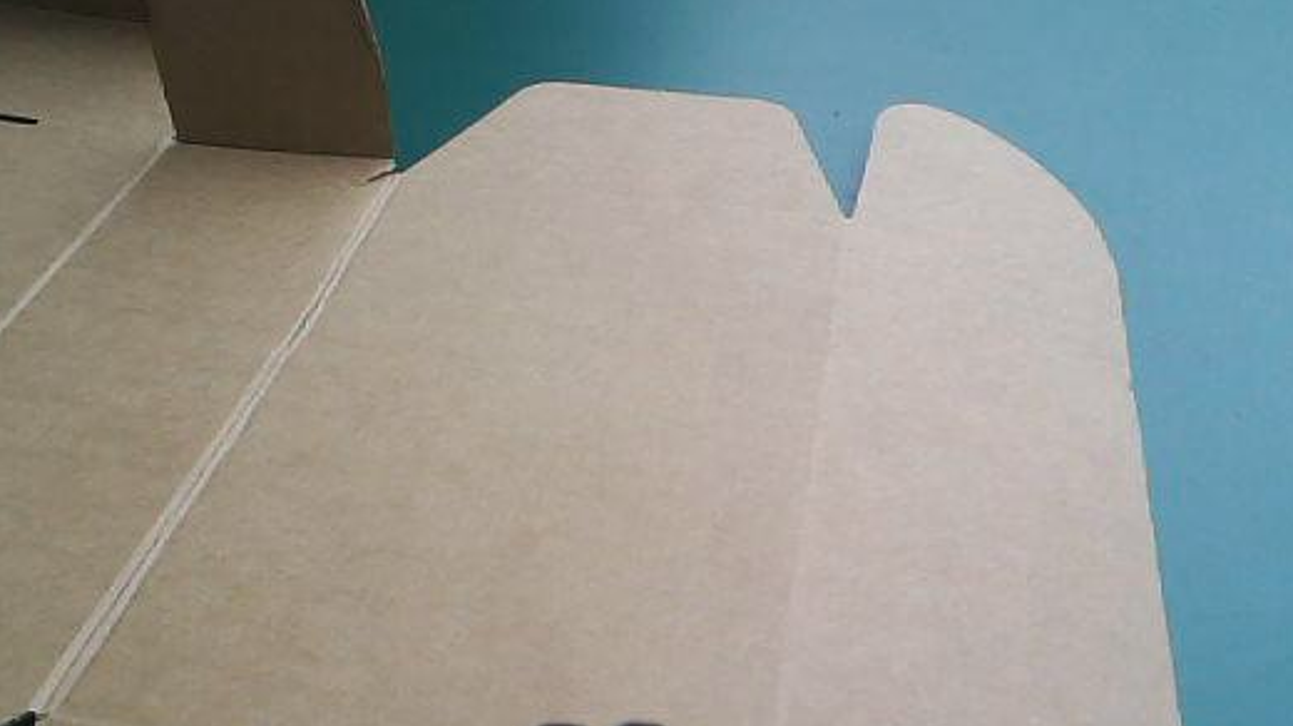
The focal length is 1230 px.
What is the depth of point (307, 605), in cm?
34.1
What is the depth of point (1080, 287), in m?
0.45
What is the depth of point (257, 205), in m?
0.48
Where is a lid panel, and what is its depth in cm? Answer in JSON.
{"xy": [617, 426], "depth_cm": 39.5}
